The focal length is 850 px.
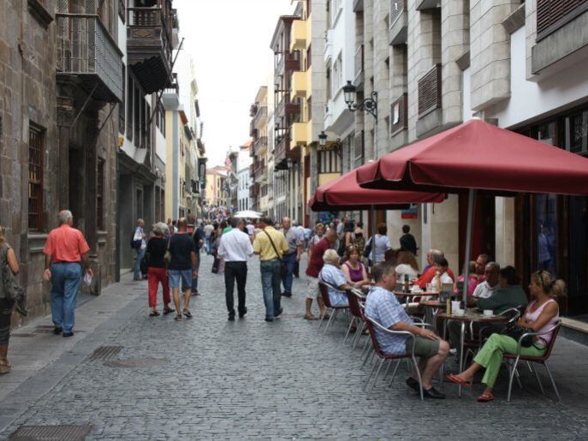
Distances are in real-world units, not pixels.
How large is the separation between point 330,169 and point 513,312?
3399 cm

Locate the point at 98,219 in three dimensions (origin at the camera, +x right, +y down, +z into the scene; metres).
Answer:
(-4.85, -0.02, 21.22)

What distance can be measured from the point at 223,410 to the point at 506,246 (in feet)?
28.2

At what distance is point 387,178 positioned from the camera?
854cm

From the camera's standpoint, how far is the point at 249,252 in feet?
47.2

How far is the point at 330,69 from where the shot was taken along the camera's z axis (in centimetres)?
3775

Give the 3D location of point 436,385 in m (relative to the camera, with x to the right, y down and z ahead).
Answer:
(1.45, 1.68, 8.67)

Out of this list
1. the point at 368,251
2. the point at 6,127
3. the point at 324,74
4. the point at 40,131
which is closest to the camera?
the point at 6,127

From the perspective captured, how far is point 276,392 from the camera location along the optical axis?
826 cm

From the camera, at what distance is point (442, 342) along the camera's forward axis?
8.15 meters

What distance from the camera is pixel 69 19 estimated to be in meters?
16.2

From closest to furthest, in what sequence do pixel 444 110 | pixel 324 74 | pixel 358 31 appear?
pixel 444 110
pixel 358 31
pixel 324 74

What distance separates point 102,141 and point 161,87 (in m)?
10.2

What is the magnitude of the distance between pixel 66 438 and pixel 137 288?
15.4 metres

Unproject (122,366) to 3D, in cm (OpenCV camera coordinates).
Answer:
(-196, 168, 979)

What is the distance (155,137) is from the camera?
110ft

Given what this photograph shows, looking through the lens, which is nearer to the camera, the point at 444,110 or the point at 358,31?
the point at 444,110

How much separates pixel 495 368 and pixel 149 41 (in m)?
19.6

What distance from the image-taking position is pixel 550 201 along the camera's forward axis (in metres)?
13.1

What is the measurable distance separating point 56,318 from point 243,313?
3.48 metres

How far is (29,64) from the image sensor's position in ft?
44.9

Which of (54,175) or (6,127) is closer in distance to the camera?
(6,127)

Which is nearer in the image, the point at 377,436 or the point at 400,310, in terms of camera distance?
the point at 377,436
